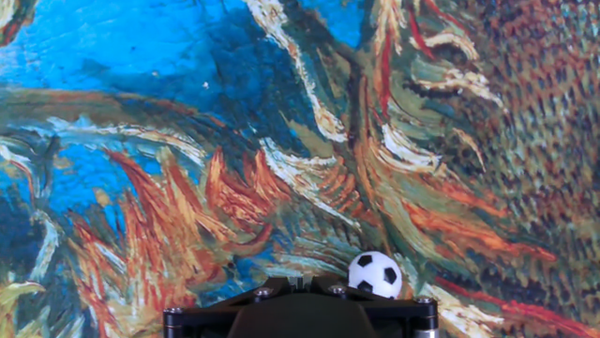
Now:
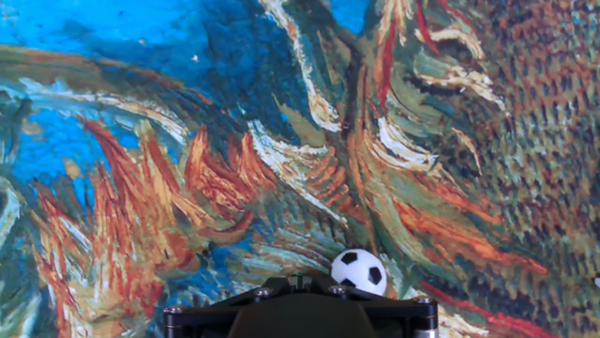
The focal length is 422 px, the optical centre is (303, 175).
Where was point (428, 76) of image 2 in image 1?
[426, 81]
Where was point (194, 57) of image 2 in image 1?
[205, 84]
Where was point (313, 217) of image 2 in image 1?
[328, 224]
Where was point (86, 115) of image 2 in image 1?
[111, 147]
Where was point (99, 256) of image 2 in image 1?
[134, 276]
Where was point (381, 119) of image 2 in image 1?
[384, 126]
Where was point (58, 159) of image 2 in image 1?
[89, 189]
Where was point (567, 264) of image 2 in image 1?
[575, 249]
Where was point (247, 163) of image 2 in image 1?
[262, 179]
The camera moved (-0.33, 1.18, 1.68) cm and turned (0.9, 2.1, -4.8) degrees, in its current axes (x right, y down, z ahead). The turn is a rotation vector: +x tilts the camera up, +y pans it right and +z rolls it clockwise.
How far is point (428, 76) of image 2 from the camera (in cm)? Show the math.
In image 1: (426, 81)
Lens distortion: small
Without the rotation = (426, 81) rotated by (-0.9, -2.1, 4.8) degrees = (416, 99)
Shift in y = 99 - 76 = 23 px
Pixels from centre = 99 - 175 = -76 px
Depth = (focal length * move down - pixels from centre * move ahead) / shift = (422 * 1.18 - (-76) * 1.68) / 23 = (497.96 - (-127.68)) / 23 = 625.64 / 23 = 27.2 cm
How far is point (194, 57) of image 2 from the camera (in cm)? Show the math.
In image 1: (205, 84)
Lens distortion: small
Without the rotation = (205, 84) rotated by (-0.9, -2.1, 4.8) degrees = (197, 82)
Shift in y = 82 - 57 = 25 px
Pixels from centre = 82 - 175 = -93 px
Depth = (focal length * move down - pixels from centre * move ahead) / shift = (422 * 1.18 - (-93) * 1.68) / 25 = (497.96 - (-156.24)) / 25 = 654.2 / 25 = 26.2 cm
